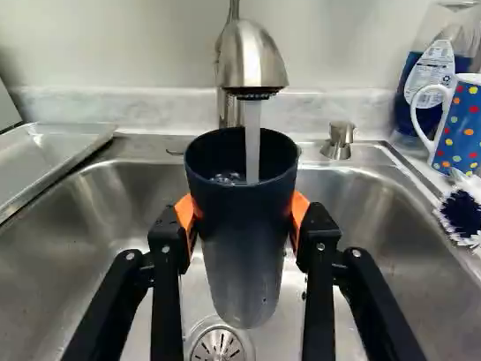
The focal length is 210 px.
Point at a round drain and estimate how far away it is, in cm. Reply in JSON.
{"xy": [214, 341], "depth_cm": 33.5}
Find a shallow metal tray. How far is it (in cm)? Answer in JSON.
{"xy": [4, 171], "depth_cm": 41.9}
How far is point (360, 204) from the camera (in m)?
0.35
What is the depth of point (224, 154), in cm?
15.9
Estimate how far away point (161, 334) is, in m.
0.08
